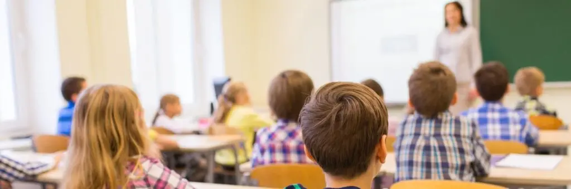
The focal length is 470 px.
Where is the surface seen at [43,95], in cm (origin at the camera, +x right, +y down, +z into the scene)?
(-213, 0, 416)

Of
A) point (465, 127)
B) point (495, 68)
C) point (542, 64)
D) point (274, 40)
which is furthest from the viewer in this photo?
point (274, 40)

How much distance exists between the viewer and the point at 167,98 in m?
4.48

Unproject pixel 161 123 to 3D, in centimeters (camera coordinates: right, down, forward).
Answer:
(-114, 27, 434)

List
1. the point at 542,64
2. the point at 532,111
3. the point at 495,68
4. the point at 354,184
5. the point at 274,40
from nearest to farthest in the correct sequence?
the point at 354,184
the point at 495,68
the point at 532,111
the point at 542,64
the point at 274,40

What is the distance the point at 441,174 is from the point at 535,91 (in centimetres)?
234

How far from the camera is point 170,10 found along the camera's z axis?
19.1 ft

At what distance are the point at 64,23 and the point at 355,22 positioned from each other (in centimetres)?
327

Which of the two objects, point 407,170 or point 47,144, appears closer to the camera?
point 407,170

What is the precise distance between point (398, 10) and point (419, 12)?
237 millimetres

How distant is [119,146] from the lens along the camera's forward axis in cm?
162

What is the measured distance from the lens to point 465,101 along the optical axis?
435cm

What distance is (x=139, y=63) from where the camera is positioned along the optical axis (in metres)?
5.19

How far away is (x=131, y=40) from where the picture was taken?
497 cm

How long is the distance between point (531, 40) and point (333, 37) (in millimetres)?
2218

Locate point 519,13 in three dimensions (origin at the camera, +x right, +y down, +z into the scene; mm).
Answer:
(2411, -831, 4852)

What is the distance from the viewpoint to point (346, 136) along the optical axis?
1.00 meters

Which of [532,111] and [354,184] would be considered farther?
[532,111]

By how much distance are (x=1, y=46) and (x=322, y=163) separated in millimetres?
3932

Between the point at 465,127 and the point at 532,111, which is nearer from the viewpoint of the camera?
the point at 465,127

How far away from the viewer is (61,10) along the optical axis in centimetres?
405

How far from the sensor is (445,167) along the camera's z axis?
6.76 ft

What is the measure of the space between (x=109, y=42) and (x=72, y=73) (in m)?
0.48
